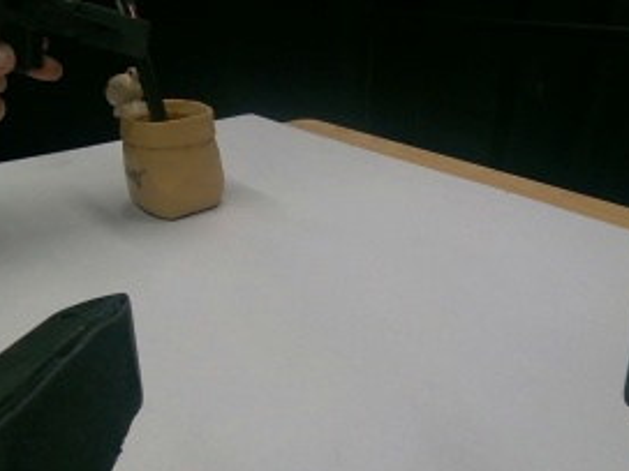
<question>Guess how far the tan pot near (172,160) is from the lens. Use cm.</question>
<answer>That's 37.7 cm.</answer>
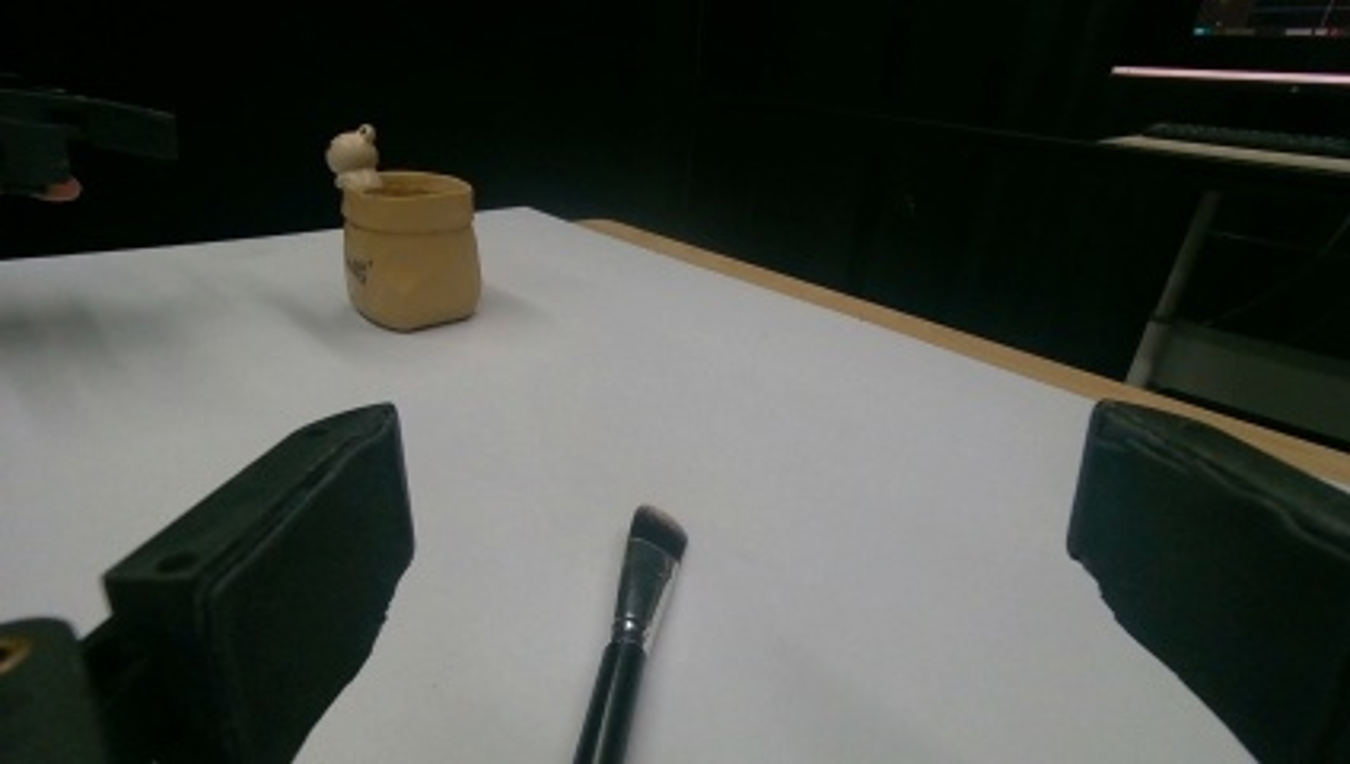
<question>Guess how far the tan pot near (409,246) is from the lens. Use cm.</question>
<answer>That's 38.0 cm.</answer>
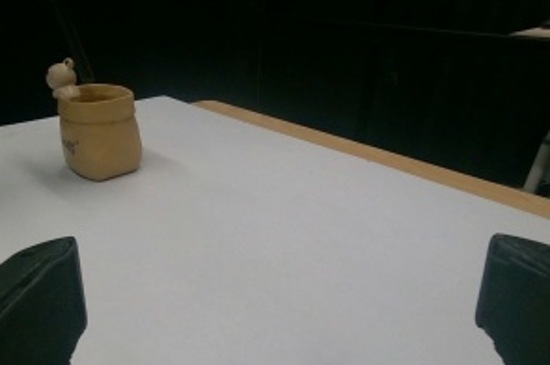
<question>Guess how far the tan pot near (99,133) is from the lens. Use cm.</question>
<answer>That's 37.7 cm.</answer>
